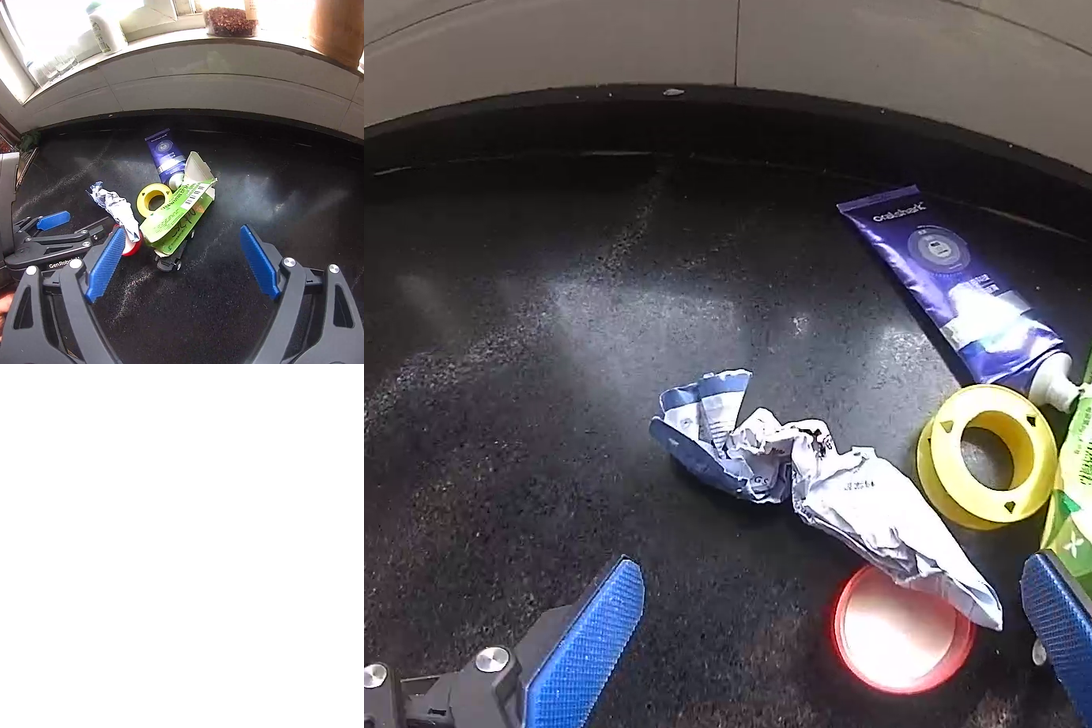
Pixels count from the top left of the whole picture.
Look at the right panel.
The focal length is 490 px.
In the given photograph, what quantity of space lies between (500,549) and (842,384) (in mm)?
158

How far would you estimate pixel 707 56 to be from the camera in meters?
0.228

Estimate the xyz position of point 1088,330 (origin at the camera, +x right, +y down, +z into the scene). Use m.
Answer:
(0.189, -0.024, 0.206)

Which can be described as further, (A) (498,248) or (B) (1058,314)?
(A) (498,248)

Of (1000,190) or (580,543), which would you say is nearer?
(580,543)

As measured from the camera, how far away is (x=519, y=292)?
23.1 centimetres

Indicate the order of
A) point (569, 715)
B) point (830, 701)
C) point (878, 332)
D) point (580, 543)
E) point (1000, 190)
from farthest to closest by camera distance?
point (1000, 190) → point (878, 332) → point (580, 543) → point (830, 701) → point (569, 715)

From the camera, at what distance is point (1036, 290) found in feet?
0.718

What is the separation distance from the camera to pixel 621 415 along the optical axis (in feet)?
0.642

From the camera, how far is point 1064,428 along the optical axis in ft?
0.555

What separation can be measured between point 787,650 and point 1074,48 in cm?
29.9

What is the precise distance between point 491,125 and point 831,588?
33.0cm

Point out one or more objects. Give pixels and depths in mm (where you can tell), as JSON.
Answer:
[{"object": "crumpled silver-blue wrapper", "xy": [826, 485], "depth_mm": 148}, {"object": "red lid", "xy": [900, 644], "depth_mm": 139}, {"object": "blue tube", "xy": [947, 274], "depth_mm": 209}, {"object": "black counter", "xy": [494, 400], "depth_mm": 203}, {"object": "yellow tape ring", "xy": [986, 456]}]

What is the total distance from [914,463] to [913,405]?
26mm

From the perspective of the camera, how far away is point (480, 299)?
231mm

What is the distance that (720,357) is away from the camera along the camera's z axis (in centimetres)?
20.6

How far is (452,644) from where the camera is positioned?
6.00 inches

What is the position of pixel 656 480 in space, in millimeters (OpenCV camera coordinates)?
(-28, 44, 182)
